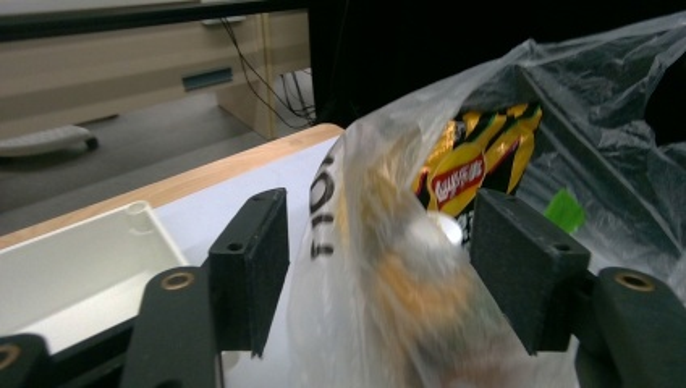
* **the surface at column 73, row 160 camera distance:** 158.6 cm.
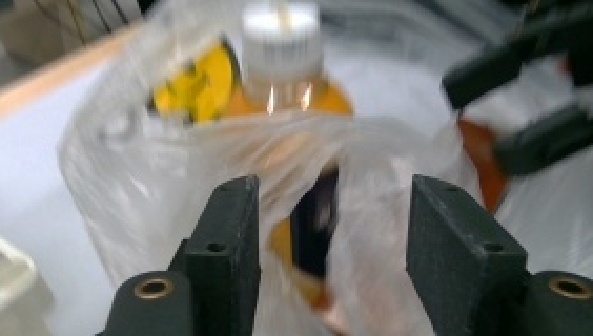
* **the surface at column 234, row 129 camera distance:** 17.2 cm.
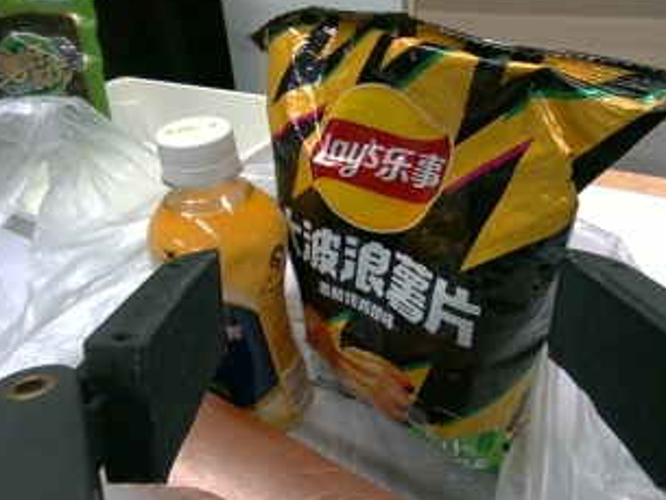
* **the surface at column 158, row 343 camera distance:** 7.1 cm.
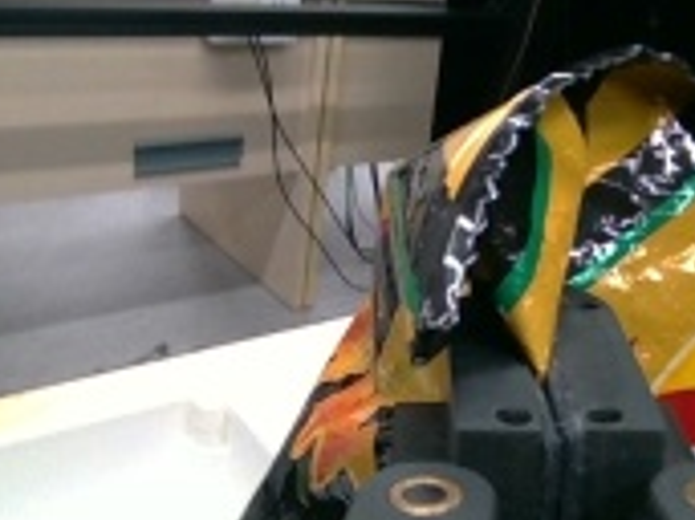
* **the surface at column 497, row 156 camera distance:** 10.1 cm.
